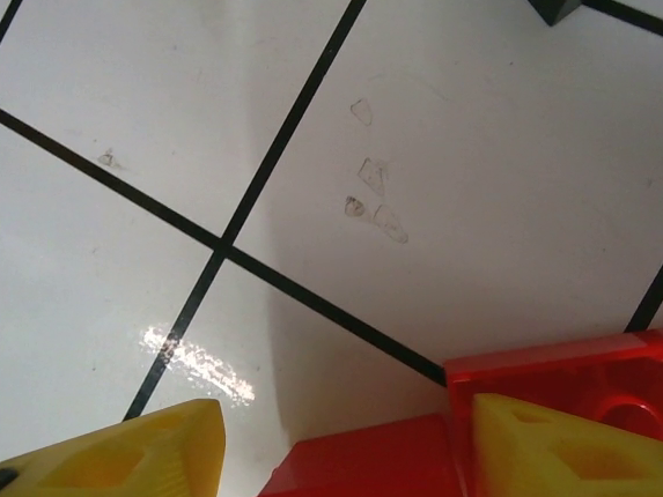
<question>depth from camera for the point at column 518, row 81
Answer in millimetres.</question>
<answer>114 mm</answer>
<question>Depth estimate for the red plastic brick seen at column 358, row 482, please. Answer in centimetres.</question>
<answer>7.7 cm</answer>
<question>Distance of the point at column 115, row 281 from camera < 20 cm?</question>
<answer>Yes</answer>
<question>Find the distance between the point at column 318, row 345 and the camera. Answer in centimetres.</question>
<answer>11.9 cm</answer>
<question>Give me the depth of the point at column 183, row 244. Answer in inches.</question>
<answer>5.0 in</answer>
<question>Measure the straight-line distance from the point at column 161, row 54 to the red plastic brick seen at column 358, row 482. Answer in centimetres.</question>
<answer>12.4 cm</answer>
